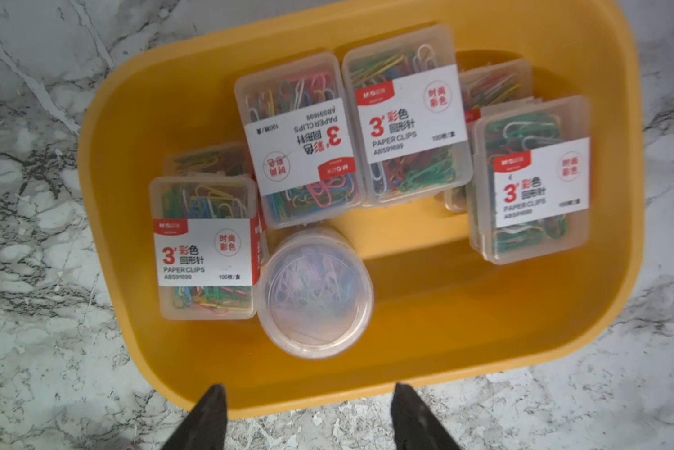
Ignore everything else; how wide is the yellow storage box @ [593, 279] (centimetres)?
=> Best guess: 16.3 centimetres.
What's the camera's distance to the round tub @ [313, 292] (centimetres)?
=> Around 14.9 centimetres.
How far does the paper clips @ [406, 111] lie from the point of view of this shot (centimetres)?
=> Roughly 13.5 centimetres from the viewpoint.
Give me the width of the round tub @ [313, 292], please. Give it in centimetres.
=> Just about 5.8 centimetres.
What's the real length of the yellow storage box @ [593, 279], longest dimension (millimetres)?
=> My estimate is 232 millimetres.
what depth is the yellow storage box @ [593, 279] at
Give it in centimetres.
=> Around 14.6 centimetres.
